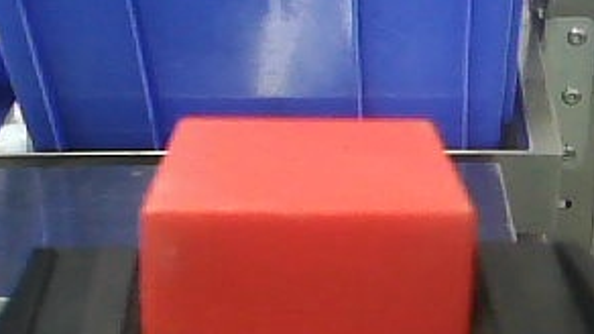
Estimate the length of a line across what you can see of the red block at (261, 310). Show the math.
True size ~ 3.2 cm
Opposite edges: (143, 310), (470, 310)
Size in the image = 470 - 143 = 327 px
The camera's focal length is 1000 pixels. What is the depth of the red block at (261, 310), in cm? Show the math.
Distance = focal length * true size / size in the image = 1000 * 3.2 / 327 = 9.8 cm
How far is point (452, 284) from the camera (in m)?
0.099
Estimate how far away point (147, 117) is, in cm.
64.7
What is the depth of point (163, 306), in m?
0.097
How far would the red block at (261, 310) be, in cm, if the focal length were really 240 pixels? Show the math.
Distance = focal length * true size / size in the image = 240 * 3.2 / 327 = 2.3 cm
